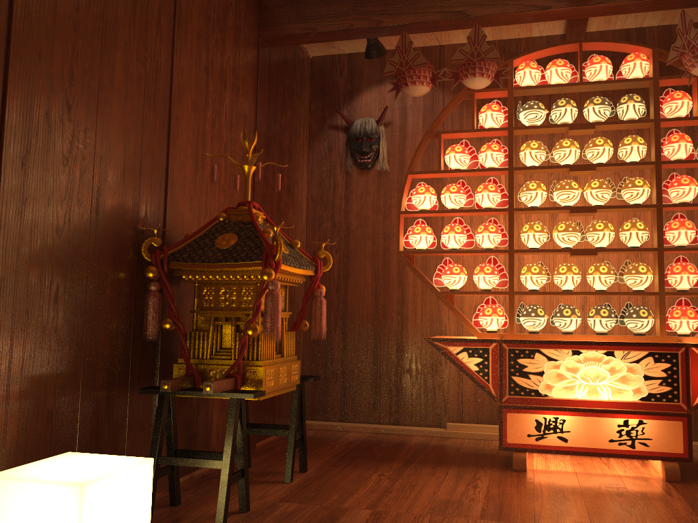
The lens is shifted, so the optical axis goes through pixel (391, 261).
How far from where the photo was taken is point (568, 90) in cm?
324

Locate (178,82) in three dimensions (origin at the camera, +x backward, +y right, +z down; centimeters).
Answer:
(-260, -92, -78)

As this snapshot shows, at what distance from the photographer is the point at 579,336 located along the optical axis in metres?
3.05

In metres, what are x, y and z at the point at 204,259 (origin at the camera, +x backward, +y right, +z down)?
(-2.32, -0.72, -0.01)

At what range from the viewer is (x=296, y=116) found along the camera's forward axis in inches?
156

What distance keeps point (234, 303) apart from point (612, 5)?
91.5 inches

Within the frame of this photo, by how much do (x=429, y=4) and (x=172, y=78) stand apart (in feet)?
4.66

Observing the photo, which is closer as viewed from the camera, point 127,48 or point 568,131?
point 127,48

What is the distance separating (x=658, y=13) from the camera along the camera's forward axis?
11.7 feet

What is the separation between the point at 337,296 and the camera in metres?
4.01

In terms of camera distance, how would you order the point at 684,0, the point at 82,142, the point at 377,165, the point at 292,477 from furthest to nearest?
the point at 377,165, the point at 684,0, the point at 292,477, the point at 82,142

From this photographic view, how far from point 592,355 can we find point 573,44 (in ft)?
5.35

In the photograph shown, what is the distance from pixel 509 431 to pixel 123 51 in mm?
2377

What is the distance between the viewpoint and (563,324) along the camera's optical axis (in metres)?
3.07

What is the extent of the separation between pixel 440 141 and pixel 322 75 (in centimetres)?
132

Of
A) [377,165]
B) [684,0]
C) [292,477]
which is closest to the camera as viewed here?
[292,477]

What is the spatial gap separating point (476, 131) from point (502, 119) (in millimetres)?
153

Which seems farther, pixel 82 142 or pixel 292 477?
pixel 292 477

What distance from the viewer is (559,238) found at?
312 centimetres

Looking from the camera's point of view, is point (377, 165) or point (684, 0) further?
point (377, 165)

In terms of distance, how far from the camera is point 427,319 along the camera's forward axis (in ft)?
12.7

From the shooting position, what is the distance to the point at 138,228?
2.35m

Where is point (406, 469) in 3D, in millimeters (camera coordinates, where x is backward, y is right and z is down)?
(-2870, 73, 992)
